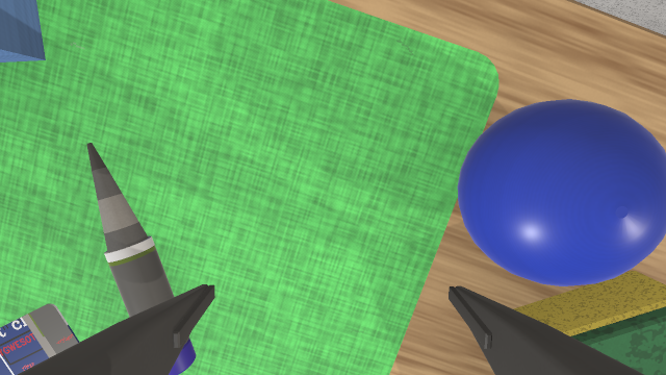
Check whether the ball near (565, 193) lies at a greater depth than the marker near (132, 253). No
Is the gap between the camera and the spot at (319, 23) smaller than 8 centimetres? No
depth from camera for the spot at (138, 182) 14.7 centimetres
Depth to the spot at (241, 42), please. 13.8 centimetres
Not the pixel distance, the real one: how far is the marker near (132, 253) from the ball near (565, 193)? 13.9 centimetres
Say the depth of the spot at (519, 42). 13.8 centimetres
